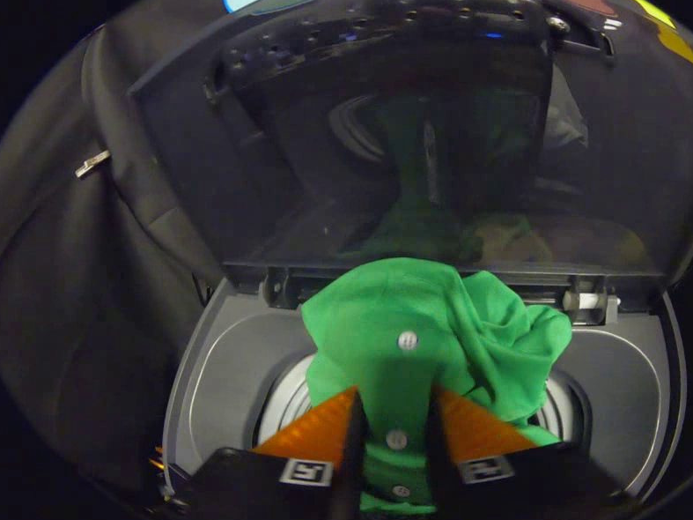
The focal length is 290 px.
Q1. how far between point x=214, y=96 and point x=221, y=164
(in cm) Answer in JSON.
A1. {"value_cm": 5.2}

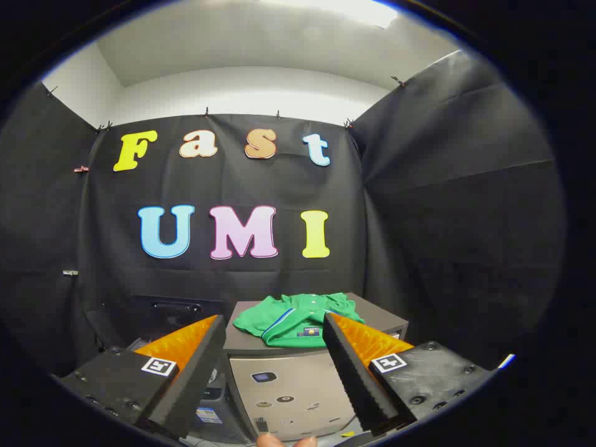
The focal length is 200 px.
Q2. how far between point x=191, y=92 and point x=393, y=320
(in cm) Answer in JSON.
A2. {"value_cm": 185.8}

